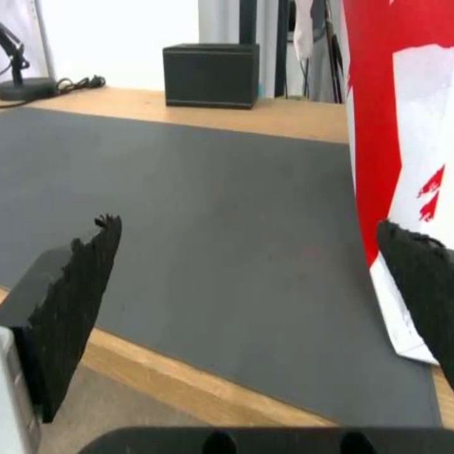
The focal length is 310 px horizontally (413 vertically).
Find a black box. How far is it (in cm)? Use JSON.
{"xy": [204, 74], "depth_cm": 68.3}
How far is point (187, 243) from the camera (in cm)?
32.1
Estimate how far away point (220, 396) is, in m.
0.196
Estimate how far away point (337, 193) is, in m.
0.399
